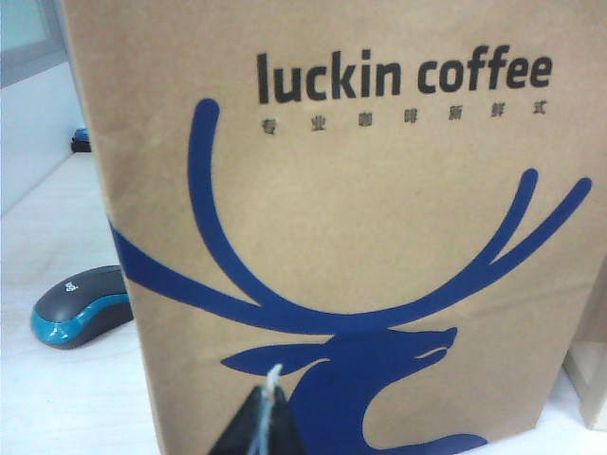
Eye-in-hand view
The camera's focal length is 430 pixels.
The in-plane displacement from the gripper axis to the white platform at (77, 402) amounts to 0.15 metres left and 0.16 metres down.
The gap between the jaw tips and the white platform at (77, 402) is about 0.26 metres.
